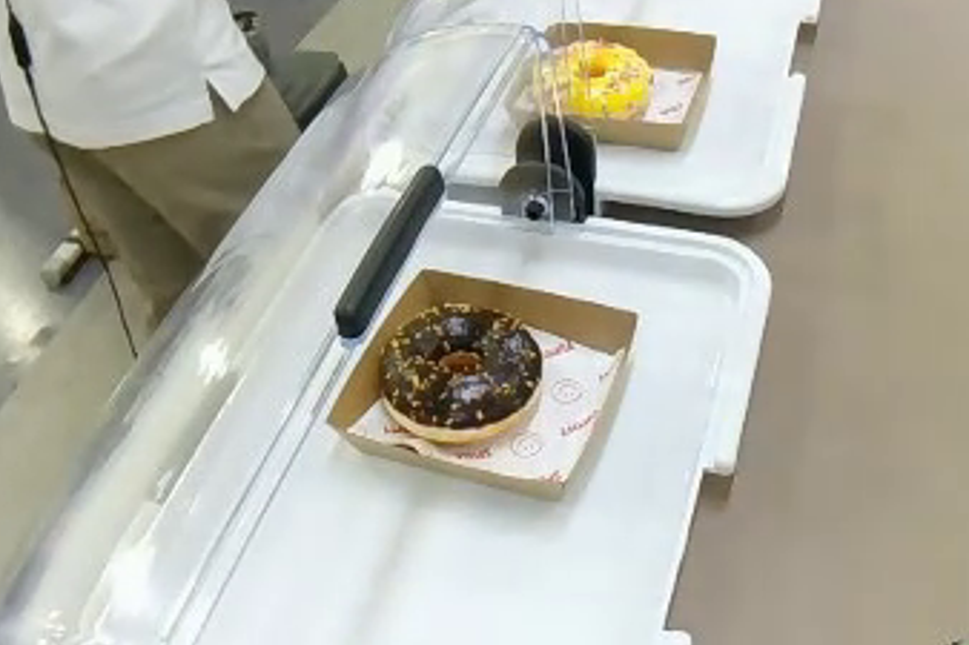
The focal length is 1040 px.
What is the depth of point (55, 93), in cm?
94.4
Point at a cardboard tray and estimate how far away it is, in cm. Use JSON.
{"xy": [577, 319], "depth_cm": 61.3}
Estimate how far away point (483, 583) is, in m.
0.516
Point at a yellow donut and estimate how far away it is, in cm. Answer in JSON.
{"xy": [603, 75], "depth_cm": 78.1}
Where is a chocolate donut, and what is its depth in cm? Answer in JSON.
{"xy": [462, 368], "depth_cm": 57.8}
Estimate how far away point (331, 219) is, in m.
0.425
